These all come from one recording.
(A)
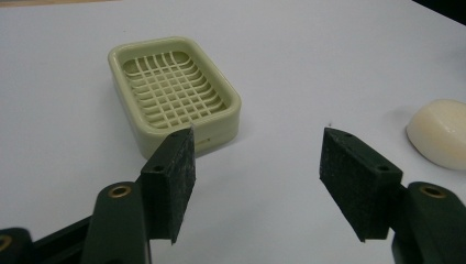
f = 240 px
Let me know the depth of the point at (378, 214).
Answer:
2.8 inches
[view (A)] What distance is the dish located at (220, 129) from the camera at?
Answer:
7.4 inches
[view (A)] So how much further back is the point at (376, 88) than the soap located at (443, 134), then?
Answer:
3.4 inches
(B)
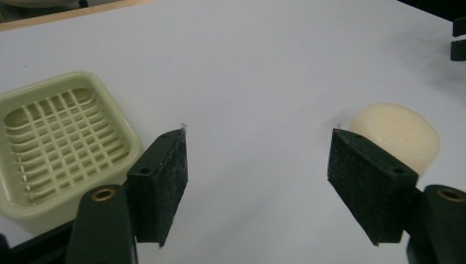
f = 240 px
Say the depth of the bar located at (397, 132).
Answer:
7.4 inches
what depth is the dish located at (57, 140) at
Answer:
7.1 inches
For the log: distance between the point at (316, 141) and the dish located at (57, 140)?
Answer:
8.5 inches
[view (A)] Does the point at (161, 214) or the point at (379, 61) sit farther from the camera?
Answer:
The point at (379, 61)
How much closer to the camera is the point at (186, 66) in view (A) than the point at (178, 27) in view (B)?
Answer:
3.5 inches
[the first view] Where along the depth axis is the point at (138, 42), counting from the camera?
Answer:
9.1 inches
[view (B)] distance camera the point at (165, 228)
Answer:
3.0 inches
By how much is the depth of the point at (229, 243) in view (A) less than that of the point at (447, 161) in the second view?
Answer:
2.7 inches
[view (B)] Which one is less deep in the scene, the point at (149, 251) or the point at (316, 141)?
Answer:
The point at (149, 251)
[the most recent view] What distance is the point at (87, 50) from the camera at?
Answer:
11.2 inches
